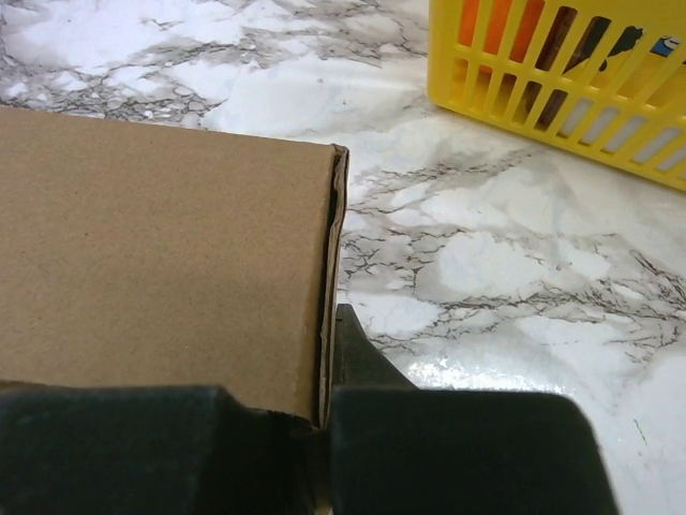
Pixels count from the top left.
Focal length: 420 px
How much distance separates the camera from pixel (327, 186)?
0.101 m
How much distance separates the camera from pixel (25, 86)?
0.324 m
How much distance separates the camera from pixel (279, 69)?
0.320 m
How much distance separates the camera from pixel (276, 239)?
0.095 m
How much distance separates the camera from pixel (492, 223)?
0.273 m
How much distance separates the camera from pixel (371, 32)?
0.328 m
